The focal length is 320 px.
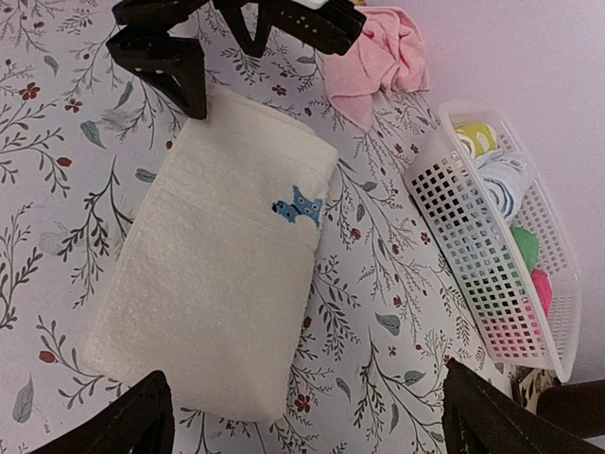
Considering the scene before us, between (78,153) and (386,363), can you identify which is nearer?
(78,153)

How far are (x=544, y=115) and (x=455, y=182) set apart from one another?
26.8cm

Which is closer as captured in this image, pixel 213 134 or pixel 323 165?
pixel 213 134

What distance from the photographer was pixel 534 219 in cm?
43.0

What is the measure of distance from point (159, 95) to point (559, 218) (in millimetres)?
576

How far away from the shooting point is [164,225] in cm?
19.7

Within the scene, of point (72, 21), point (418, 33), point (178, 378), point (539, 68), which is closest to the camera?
point (178, 378)

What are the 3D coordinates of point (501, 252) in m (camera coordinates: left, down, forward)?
(-0.196, 0.027, 0.279)

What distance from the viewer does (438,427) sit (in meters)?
0.262

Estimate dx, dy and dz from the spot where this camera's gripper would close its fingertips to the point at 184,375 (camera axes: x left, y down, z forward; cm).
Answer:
(7.2, 3.7, 7.5)

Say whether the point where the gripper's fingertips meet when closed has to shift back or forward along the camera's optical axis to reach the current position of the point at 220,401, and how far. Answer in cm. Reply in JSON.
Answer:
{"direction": "forward", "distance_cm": 8.2}

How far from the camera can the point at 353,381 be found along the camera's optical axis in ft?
0.781

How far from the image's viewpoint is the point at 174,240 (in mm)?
197

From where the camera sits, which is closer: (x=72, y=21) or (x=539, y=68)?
(x=72, y=21)

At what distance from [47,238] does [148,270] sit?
0.074 meters

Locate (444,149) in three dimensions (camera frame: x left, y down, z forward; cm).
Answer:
(-14.1, -7.5, 29.7)

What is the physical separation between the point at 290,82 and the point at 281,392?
0.312m

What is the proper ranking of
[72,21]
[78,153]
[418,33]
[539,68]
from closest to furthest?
1. [78,153]
2. [72,21]
3. [539,68]
4. [418,33]

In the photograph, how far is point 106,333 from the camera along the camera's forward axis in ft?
0.486

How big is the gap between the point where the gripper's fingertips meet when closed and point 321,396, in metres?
0.149

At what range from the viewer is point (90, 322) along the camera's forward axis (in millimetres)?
160

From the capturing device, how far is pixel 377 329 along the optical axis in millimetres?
272

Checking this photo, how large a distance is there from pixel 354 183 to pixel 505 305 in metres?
0.214

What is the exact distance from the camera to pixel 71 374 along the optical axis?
14.1 cm

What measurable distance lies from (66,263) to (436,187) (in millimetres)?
340

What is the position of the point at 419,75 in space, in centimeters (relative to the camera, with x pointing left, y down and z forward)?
(-18.1, -23.5, 44.8)

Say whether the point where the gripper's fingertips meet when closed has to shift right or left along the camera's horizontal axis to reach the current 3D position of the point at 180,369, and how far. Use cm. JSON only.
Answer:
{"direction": "left", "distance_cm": 7.5}
